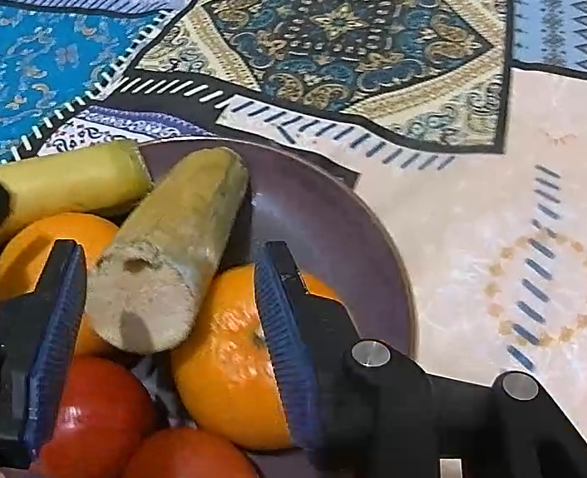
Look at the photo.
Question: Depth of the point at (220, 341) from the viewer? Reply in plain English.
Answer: It's roughly 6.5 inches from the lens.

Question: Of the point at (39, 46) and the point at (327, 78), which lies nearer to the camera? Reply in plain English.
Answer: It's the point at (327, 78).

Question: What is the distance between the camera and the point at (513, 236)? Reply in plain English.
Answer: Approximately 8.8 inches.

